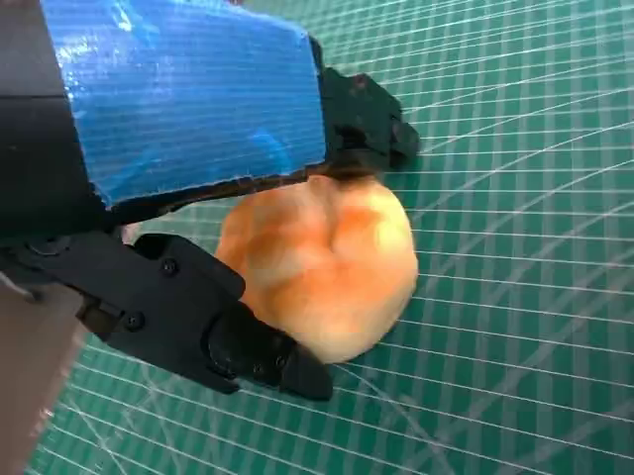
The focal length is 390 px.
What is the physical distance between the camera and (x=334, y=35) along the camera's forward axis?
0.790ft

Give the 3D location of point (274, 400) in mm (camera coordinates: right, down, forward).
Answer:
(-16, 62, 148)

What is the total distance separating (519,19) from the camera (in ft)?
0.613

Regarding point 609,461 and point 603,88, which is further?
point 603,88

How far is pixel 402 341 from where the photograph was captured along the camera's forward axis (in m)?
0.139

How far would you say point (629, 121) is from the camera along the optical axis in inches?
5.66

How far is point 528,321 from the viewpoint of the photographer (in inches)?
4.98

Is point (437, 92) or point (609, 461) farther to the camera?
point (437, 92)

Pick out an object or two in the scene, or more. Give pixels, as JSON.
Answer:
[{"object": "round golden bread roll", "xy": [322, 265]}]

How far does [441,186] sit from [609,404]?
9.2cm

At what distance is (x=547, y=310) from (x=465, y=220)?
4.3cm

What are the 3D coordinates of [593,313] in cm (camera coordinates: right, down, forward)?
(8.7, 2.3, 12.0)

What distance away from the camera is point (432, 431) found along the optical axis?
4.84 inches

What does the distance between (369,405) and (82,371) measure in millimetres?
150

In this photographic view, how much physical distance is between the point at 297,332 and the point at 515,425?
71mm

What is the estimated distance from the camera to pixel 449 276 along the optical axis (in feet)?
0.470

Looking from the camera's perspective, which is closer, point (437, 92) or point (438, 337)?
point (438, 337)

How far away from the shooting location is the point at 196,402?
0.161 m
